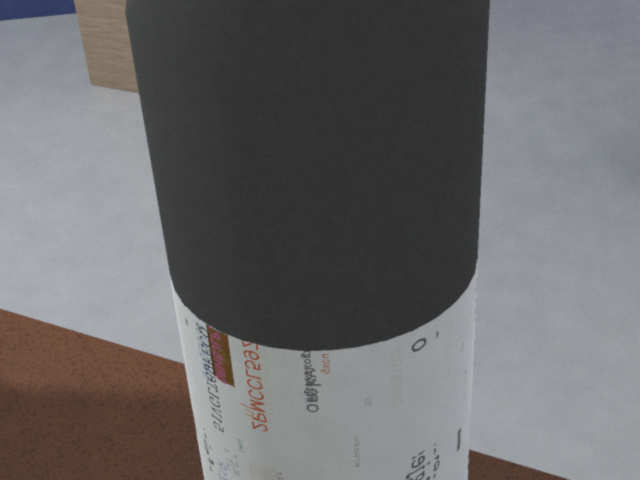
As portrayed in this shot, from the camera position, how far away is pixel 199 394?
0.932ft

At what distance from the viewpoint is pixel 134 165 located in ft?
6.31

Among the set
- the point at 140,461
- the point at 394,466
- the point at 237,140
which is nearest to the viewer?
the point at 237,140

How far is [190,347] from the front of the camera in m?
0.28

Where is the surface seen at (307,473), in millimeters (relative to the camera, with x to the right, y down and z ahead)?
(-3, 65, 274)

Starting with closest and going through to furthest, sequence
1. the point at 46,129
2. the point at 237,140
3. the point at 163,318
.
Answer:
the point at 237,140 → the point at 163,318 → the point at 46,129

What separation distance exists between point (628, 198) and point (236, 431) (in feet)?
5.15

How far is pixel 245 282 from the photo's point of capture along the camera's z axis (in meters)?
0.24

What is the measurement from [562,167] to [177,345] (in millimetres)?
808

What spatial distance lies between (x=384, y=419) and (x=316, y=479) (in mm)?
28

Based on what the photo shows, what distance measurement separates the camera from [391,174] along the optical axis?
0.733 feet

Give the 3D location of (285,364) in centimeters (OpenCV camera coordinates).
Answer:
(-0.9, 3.2, 25.2)

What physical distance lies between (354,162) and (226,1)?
0.04 m

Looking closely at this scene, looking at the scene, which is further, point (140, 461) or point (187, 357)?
point (140, 461)

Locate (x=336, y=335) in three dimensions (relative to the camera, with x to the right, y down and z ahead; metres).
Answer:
(0.004, 0.024, 0.246)

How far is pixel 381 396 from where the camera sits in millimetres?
260

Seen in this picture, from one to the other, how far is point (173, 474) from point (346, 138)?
0.822 ft

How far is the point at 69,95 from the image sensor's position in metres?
2.19

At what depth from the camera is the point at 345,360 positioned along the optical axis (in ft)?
0.82

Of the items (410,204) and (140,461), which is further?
(140,461)

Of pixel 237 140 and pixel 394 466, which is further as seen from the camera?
pixel 394 466

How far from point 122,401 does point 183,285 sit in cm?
21.7

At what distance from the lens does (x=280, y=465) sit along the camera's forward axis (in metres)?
0.28
